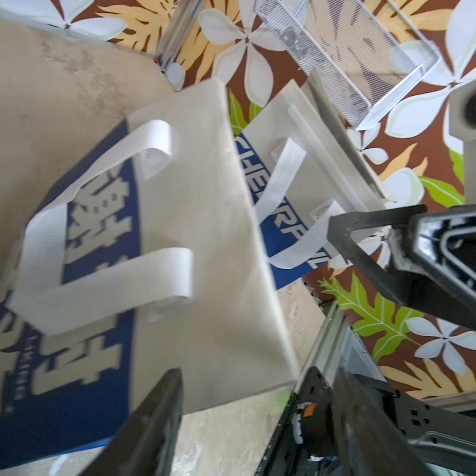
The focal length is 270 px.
Query: I'm trying to aim at the bag located at (143,235) — tell me the sideways and up/down shift. Reply in plain English.
Result: Lining the jaws up with the bag located at (143,235) requires a translation of 63 mm left and 23 mm up.
Query: Quick check: fingertips to the bag located at (143,235), along the approach axis, how far? Reply in plain English.
Result: To be level with the bag located at (143,235), the gripper must still advance 65 mm.
